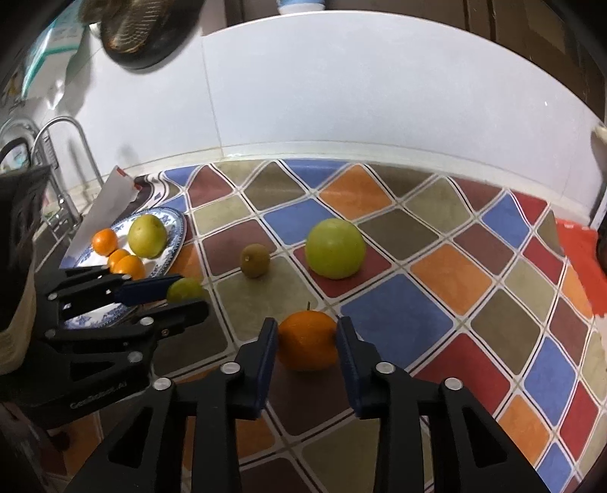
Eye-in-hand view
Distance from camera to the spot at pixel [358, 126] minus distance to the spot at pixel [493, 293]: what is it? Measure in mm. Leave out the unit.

90

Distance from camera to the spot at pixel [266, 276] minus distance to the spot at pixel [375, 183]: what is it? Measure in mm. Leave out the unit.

-63

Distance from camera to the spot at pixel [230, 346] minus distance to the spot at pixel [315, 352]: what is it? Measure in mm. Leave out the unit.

45

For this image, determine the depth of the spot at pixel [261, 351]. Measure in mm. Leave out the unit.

89

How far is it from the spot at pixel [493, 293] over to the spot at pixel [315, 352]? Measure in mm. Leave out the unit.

183

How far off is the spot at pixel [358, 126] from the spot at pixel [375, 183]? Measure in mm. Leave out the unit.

79

